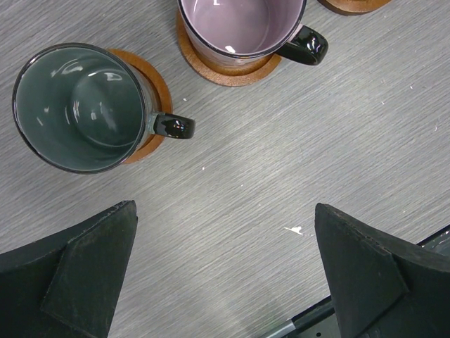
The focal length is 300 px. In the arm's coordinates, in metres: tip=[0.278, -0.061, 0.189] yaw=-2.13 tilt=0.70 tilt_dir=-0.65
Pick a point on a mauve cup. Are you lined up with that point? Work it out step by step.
Mauve cup: pixel (239, 29)
Where the gripper would land if it went straight down: (214, 159)
Gap right in the image ≈ 0.024 m
Gap up in the image ≈ 0.124 m
Image right, in the arm's axes = (cos(yaw), sin(yaw)) = (cos(-2.13), sin(-2.13)) = (-0.531, -0.848)
Image up, in the arm's axes = (-sin(yaw), cos(yaw)) = (0.848, -0.531)
Move = gap right · image right + gap up · image up = 0.024 · (-0.531, -0.848) + 0.124 · (0.848, -0.531) = (0.092, -0.086) m
Target = tip + move = (0.278, -0.061) + (0.092, -0.086) = (0.370, -0.147) m
Length of the move = √(0.092² + (-0.086)²) = 0.126 m
Lined up (within 0.02 m)? 0.126 ≥ 0.02, so no
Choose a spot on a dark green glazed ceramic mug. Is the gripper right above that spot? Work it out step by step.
Dark green glazed ceramic mug: pixel (88, 119)
Where the gripper would land if it went straight down: (214, 159)
Gap right in the image ≈ -0.120 m
Gap up in the image ≈ 0.041 m
Image right, in the arm's axes = (cos(yaw), sin(yaw)) = (cos(-2.13), sin(-2.13)) = (-0.531, -0.848)
Image up, in the arm's axes = (-sin(yaw), cos(yaw)) = (0.848, -0.531)
Move = gap right · image right + gap up · image up = -0.120 · (-0.531, -0.848) + 0.041 · (0.848, -0.531) = (0.098, 0.080) m
Target = tip + move = (0.278, -0.061) + (0.098, 0.080) = (0.376, 0.019) m
Length of the move = √(0.098² + 0.080²) = 0.127 m
Lined up (within 0.02 m)? 0.127 ≥ 0.02, so no
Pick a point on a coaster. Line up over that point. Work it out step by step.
Coaster: pixel (226, 77)
Where the gripper would land if it went straight down: (214, 159)
Gap right in the image ≈ 0.012 m
Gap up in the image ≈ 0.082 m
Image right, in the arm's axes = (cos(yaw), sin(yaw)) = (cos(-2.13), sin(-2.13)) = (-0.531, -0.848)
Image up, in the arm's axes = (-sin(yaw), cos(yaw)) = (0.848, -0.531)
Move = gap right · image right + gap up · image up = 0.012 · (-0.531, -0.848) + 0.082 · (0.848, -0.531) = (0.063, -0.054) m
Target = tip + move = (0.278, -0.061) + (0.063, -0.054) = (0.341, -0.115) m
Length of the move = √(0.063² + (-0.054)²) = 0.083 m
Lined up to begin with (within 0.02 m)? 0.083 ≥ 0.02, so no
